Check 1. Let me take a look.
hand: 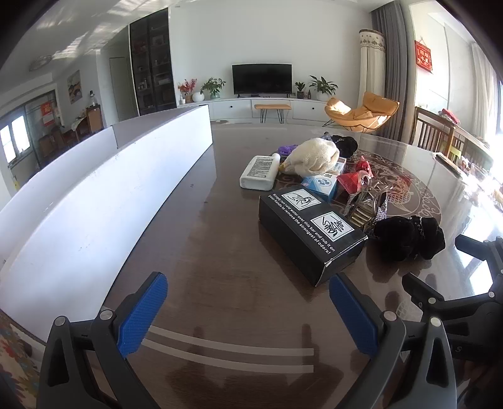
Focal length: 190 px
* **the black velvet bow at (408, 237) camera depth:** 138 mm
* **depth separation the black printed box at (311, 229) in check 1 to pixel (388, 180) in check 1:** 135 mm
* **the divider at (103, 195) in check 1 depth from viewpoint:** 143 mm
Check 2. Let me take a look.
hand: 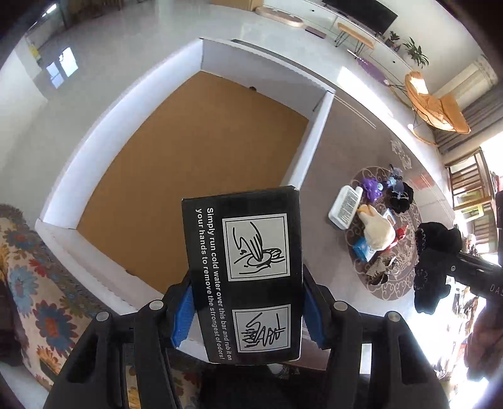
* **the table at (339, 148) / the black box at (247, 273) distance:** 413 mm
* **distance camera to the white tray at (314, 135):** 258 mm
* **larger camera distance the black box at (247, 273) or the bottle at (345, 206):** The bottle
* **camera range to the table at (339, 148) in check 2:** 392 mm
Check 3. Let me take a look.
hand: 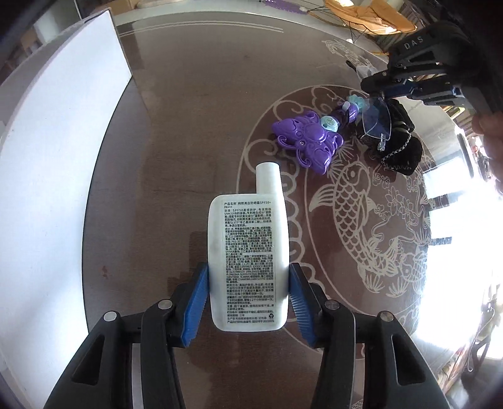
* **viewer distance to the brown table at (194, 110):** 156 mm
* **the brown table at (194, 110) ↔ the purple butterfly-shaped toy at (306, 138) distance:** 104 mm
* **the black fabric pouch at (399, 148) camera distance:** 156 mm
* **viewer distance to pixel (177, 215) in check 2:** 298 mm
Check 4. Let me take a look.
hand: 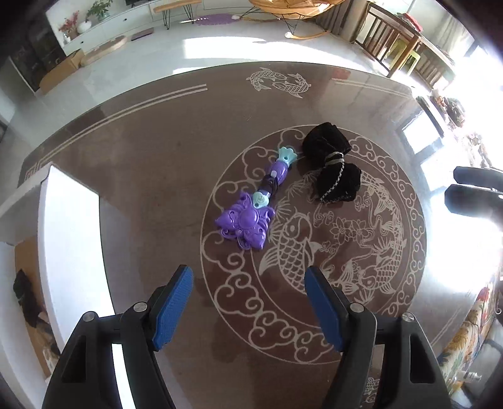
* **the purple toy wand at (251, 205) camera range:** 203 mm
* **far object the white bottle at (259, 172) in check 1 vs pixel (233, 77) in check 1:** Pixel (233, 77) in check 1
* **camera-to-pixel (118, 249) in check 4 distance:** 201 mm
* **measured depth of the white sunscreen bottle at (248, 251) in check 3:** 111 mm
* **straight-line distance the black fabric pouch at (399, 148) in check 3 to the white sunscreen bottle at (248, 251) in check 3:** 203 mm
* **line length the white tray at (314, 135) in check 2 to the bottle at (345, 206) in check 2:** 161 mm
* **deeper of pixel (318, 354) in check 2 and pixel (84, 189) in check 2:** Pixel (318, 354) in check 2
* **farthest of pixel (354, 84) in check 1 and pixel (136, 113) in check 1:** Pixel (136, 113) in check 1
